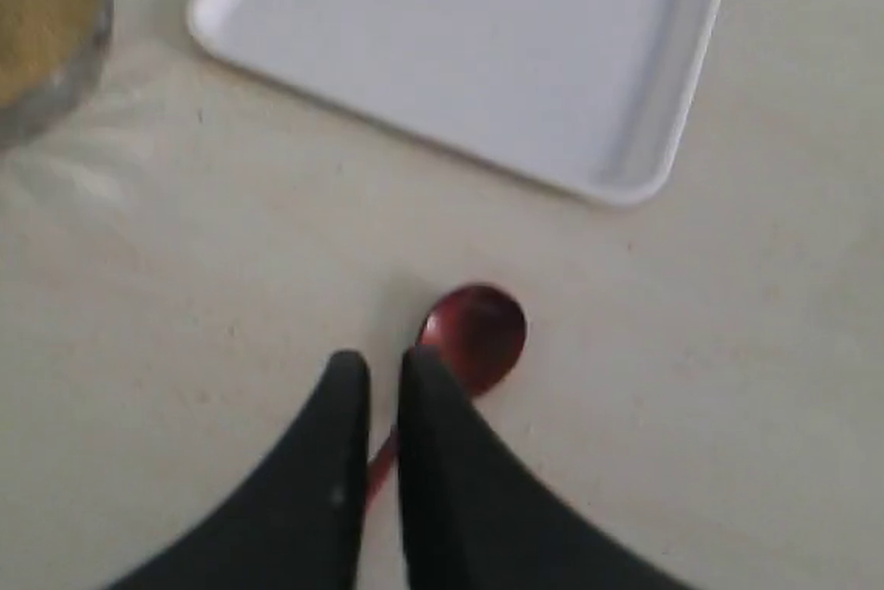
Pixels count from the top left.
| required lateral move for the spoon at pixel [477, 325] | right |
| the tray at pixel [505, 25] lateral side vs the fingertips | right |
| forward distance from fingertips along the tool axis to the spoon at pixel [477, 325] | 0.187 m |
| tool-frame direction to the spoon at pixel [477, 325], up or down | down |
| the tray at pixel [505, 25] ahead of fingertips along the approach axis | 0.337 m |
